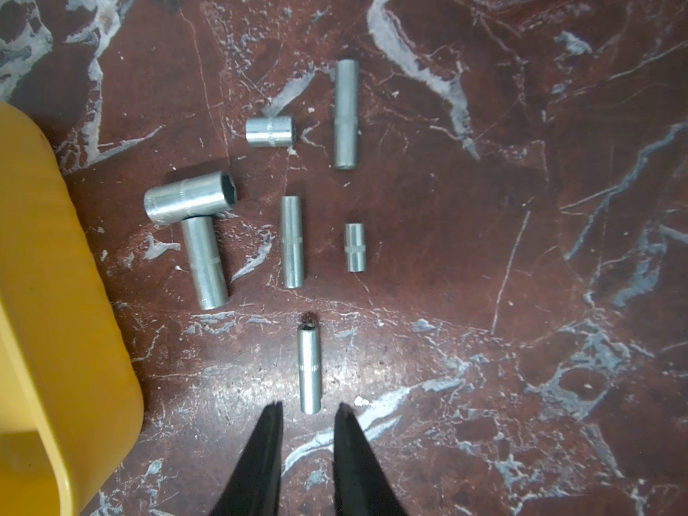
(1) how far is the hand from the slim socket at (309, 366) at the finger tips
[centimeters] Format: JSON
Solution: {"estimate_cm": 6.8}
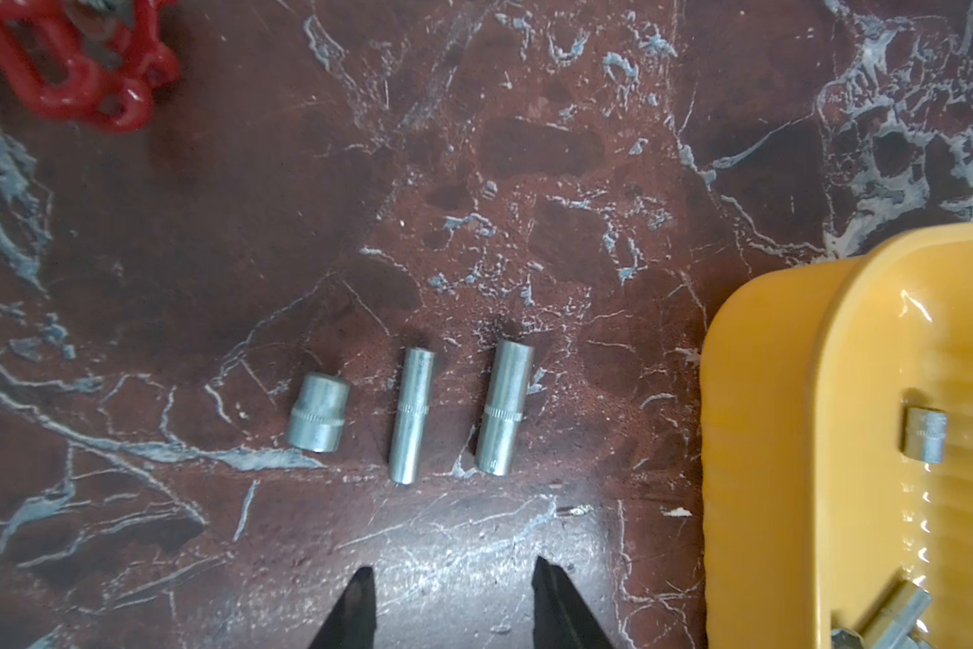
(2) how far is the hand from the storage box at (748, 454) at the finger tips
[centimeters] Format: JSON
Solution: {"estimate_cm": 12.7}
